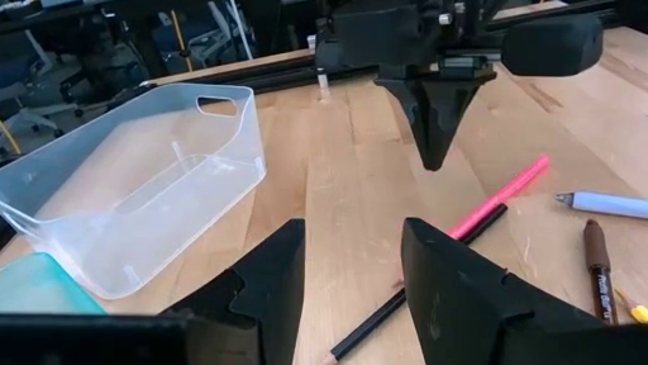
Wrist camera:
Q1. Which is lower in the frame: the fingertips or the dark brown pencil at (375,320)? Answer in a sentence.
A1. The dark brown pencil at (375,320) is lower in the frame.

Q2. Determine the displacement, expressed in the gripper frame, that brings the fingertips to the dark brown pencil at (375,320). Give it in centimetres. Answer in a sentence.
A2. Head 2.2 cm to the right, 10.7 cm down and 9.2 cm forward.

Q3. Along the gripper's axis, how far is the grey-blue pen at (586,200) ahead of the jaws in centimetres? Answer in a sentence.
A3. It's 15.0 cm.

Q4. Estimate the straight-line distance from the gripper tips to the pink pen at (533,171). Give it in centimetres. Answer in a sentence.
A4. I estimate 25.7 cm.

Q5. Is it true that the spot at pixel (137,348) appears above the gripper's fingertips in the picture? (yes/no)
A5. No.

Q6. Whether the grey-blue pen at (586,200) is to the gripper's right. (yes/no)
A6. Yes.

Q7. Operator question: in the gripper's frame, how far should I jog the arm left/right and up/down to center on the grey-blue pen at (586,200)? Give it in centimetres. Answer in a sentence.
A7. Aligning the claw with the grey-blue pen at (586,200) in the gripper frame takes 16.7 cm to the right and 5.9 cm down.

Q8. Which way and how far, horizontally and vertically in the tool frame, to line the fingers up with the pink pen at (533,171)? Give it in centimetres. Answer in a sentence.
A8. The sideways and vertical offset from the gripper's axis to the pink pen at (533,171) is 15.4 cm to the right and 5.6 cm down.

